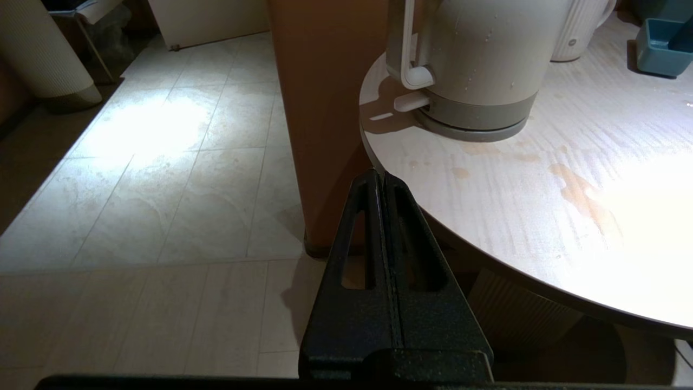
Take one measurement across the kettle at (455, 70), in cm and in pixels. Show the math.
Real size ≈ 16.4 cm
Edge pixels: (387, 70), (546, 70)
Apparent size = 546 - 387 = 159 px
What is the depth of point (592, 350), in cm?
92.0
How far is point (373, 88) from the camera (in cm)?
49.1
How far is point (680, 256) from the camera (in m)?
0.294
